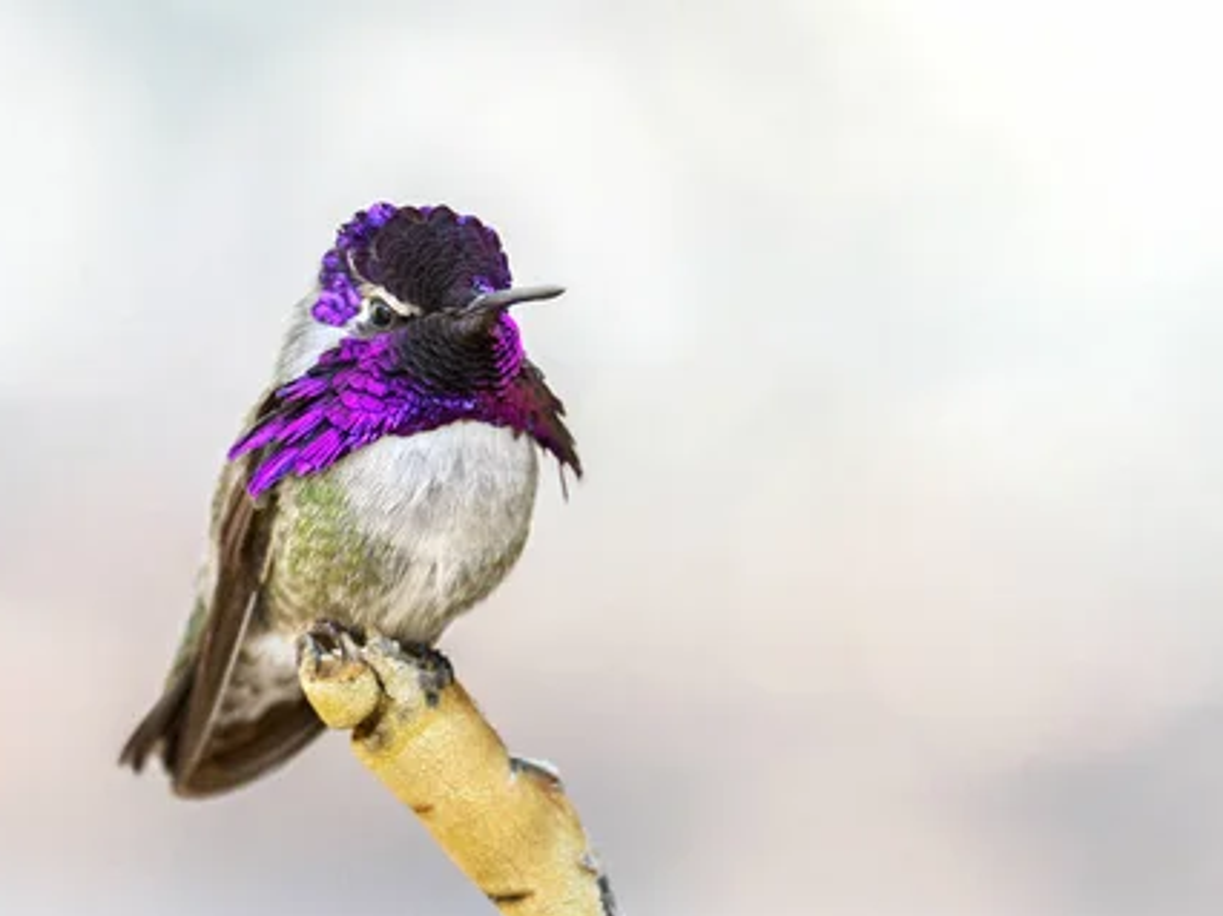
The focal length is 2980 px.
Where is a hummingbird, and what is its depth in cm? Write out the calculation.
Position in the image: (363, 486)
Opposite edges: (190, 796), (495, 234)
Size in the image = √((495 − 190)² + (796 − 234)²) = 639 px
Real size ≈ 7.2 cm
Distance from the camera = focal length × real size / size in the image = 2980 × 7.2 / 639 = 33.6 cm
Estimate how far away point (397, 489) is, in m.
0.331
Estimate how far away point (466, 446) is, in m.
0.332
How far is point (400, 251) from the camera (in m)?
0.329
